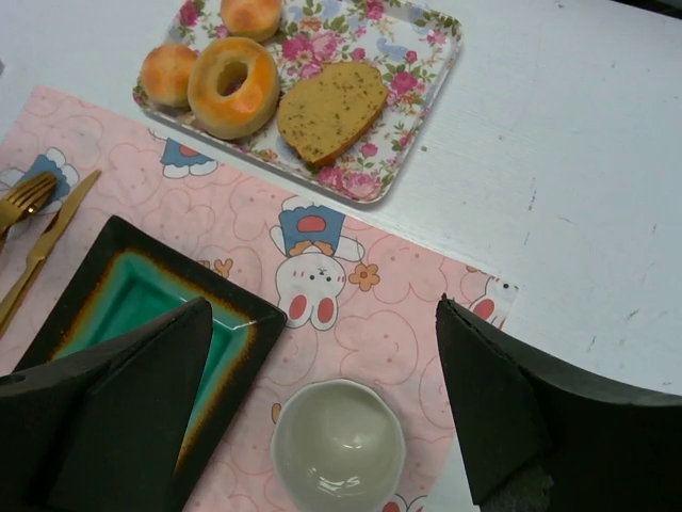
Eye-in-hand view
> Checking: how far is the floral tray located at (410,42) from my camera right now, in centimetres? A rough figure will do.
About 42 centimetres.
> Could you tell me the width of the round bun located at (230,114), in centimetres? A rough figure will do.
About 8 centimetres.
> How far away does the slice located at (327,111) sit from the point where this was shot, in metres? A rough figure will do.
About 0.39 metres.
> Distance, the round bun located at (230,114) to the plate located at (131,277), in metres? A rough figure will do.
About 0.18 metres.
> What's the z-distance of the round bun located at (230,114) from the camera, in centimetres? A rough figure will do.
About 39 centimetres.
